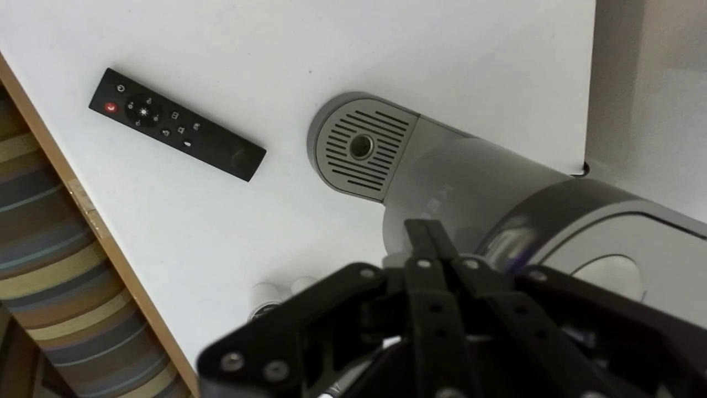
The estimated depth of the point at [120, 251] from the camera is 16.9 inches.
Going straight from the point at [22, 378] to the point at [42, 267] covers 7.3 inches.
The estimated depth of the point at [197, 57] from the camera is 14.4 inches.
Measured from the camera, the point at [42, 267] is 17.3 inches away.
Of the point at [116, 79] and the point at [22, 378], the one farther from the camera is the point at [22, 378].
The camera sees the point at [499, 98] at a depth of 19.9 inches.
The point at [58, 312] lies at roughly 18.4 inches from the camera.
